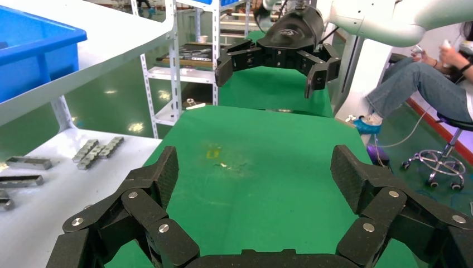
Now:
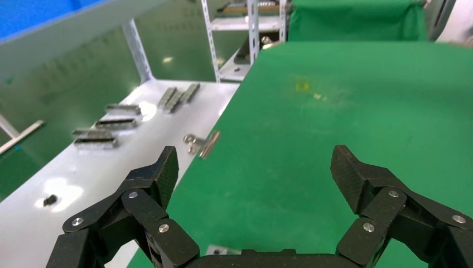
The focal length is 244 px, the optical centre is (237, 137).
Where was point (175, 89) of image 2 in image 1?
[95, 142]
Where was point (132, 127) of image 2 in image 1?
[36, 185]
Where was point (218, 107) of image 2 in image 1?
[137, 164]
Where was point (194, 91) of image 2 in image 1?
[116, 145]
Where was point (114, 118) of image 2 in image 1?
[15, 173]
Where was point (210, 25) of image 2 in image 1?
[147, 73]
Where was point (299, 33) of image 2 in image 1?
[230, 90]
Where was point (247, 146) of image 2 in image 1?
hidden
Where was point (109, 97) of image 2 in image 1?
[29, 131]
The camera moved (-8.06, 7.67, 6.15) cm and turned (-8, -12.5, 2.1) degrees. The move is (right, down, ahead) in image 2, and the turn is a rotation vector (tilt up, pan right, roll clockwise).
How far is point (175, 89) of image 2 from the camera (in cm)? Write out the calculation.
Same point in image 1: (95, 142)
Lens distortion: small
With the camera's turn undone = (95, 142) rotated by (8, 12.5, -2.1) degrees = (158, 113)
Disparity in y = 113 - 89 = 24 px
Pixels from centre = 113 - 137 = -24 px
Depth = (focal length * move down - pixels from centre * move ahead) / disparity = (244 * 7.67 - (-24) * 6.15) / 24 = (1871.48 - (-147.6)) / 24 = 2019.08 / 24 = 84.1 cm
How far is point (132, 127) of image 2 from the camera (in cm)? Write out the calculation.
Same point in image 1: (36, 185)
Lens distortion: small
With the camera's turn undone = (36, 185) rotated by (8, 12.5, -2.1) degrees = (116, 152)
Disparity in y = 152 - 127 = 25 px
Pixels from centre = 152 - 137 = 15 px
Depth = (focal length * move down - pixels from centre * move ahead) / disparity = (244 * 7.67 - 15 * 6.15) / 25 = (1871.48 - 92.25) / 25 = 1779.23 / 25 = 71.2 cm
